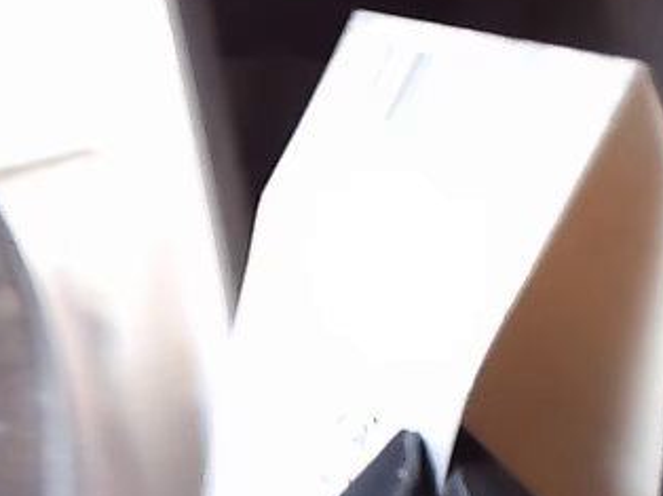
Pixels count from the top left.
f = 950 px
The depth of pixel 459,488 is 11.0 cm.
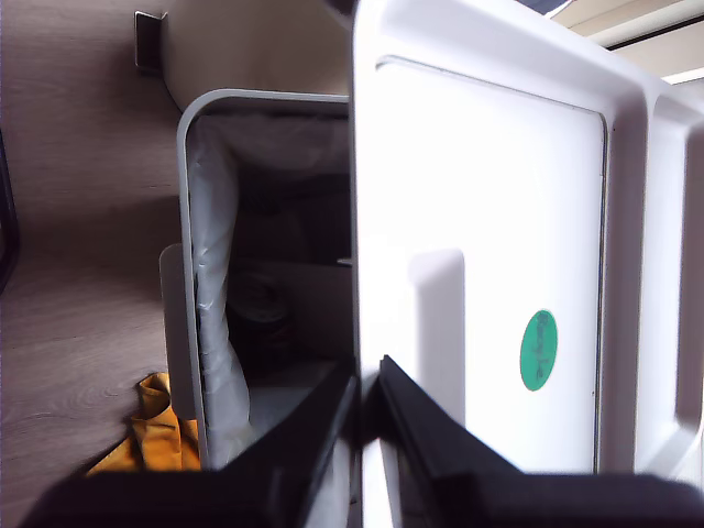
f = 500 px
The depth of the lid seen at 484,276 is 19.3 cm.
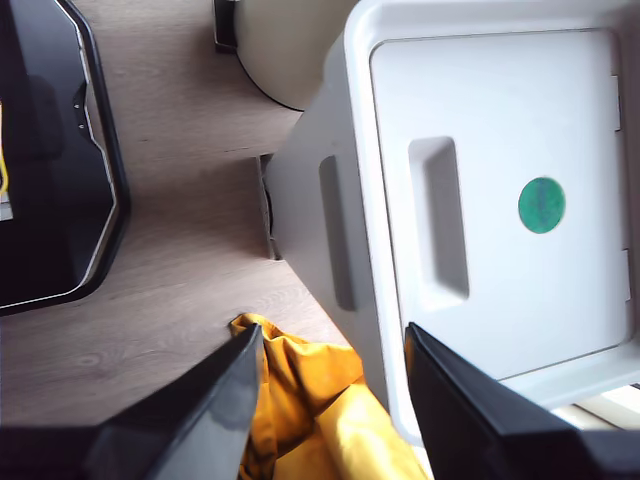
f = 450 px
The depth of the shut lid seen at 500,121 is 28.8 cm.
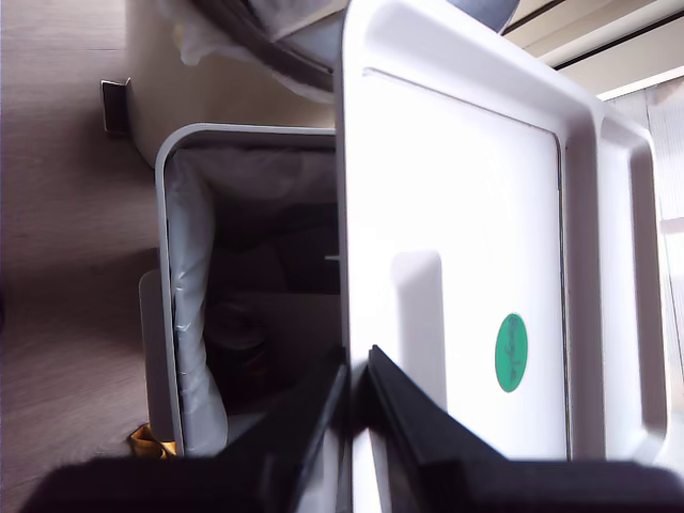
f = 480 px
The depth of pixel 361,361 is 11.9 cm.
